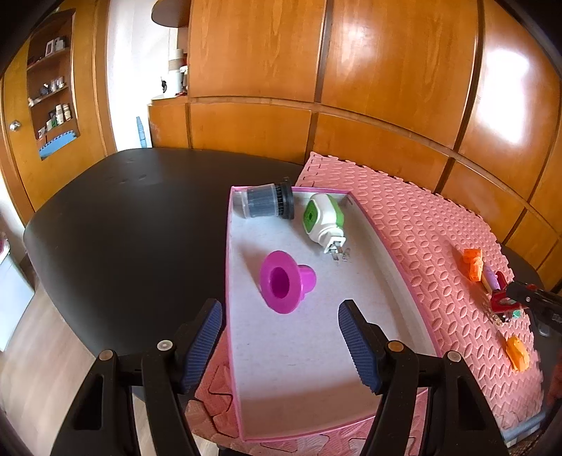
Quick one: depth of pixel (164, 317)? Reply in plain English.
Measured from the camera, pixel (164, 317) is 20.9 centimeters away.

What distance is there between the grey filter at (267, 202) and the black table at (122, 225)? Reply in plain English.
The real-world distance between the grey filter at (267, 202) and the black table at (122, 225) is approximately 27.9 centimeters.

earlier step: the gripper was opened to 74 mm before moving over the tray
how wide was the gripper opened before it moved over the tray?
it was opened to 74 mm.

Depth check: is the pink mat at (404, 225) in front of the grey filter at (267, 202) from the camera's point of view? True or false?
false

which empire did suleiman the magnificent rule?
the ottoman empire

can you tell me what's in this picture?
a white tray with pink edges sits on a pink textured mat on a black surface, holding a few small objects including a magenta one, with wooden panels behind and gripper fingers in front.

